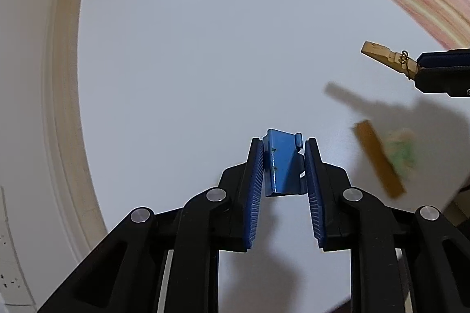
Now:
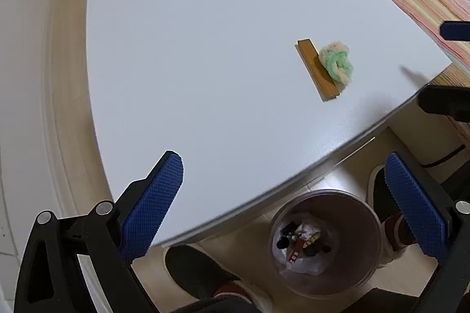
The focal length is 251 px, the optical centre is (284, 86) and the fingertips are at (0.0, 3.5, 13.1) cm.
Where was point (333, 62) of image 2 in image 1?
[401, 156]
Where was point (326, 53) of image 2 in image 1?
[393, 146]
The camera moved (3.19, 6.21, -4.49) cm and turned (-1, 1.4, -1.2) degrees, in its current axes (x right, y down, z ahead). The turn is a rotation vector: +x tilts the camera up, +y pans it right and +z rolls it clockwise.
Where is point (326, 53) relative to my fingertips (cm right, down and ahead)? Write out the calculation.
Same point in image 1: (393, 146)
Lens distortion: significant, but it mostly cancels in the depth
With the camera's turn undone = (393, 146) rotated by (1, -1.4, 1.2) degrees = (384, 143)
Parallax in y = 143 - 53 = 90 px
Pixels from centre = 143 - 86 = 57 px
Depth = (focal length * move down - pixels from centre * move ahead) / parallax = (251 * 6.21 - 57 * (-4.49)) / 90 = (1558.71 - (-255.93)) / 90 = 1814.64 / 90 = 20.2 cm
Right of the camera = (x - centre x) * depth / focal length = (326 - 284) * 20.2 / 251 = 3.4 cm
Down from the camera = (y - centre y) * depth / focal length = (53 - 86) * 20.2 / 251 = -2.7 cm
From the fingertips = (right, down, depth) - fingertips = (3.4, -2.7, 20.2) - (0.0, 3.5, 13.1) = (3.4, -6.2, 7.1) cm
Would closing now pinch that exact spot? no
